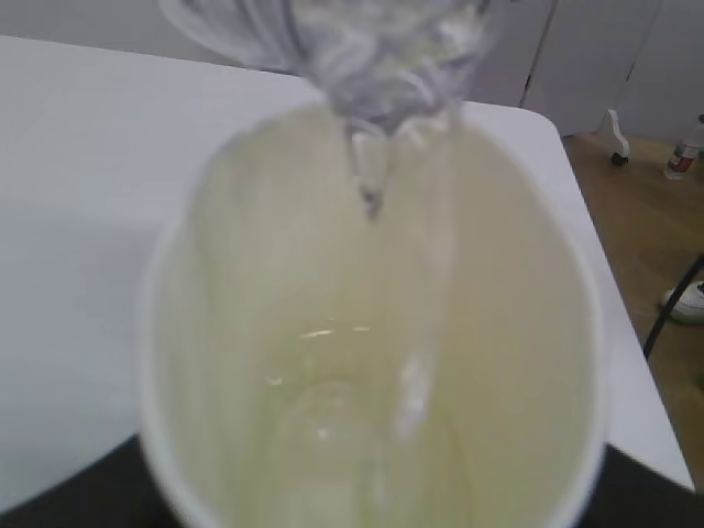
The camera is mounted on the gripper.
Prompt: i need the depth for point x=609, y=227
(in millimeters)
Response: Point x=609, y=227 sits 1407 mm from the camera.

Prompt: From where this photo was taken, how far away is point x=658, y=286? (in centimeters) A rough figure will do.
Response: Point x=658, y=286 sits 125 cm from the camera.

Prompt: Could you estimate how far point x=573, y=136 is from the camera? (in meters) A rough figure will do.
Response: Point x=573, y=136 appears at a camera distance of 1.73 m.

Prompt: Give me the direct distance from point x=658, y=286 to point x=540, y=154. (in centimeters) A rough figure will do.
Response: The direct distance between point x=658, y=286 and point x=540, y=154 works out to 103 cm.

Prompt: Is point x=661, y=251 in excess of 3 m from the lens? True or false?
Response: false

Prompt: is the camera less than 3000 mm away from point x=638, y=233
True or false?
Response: true

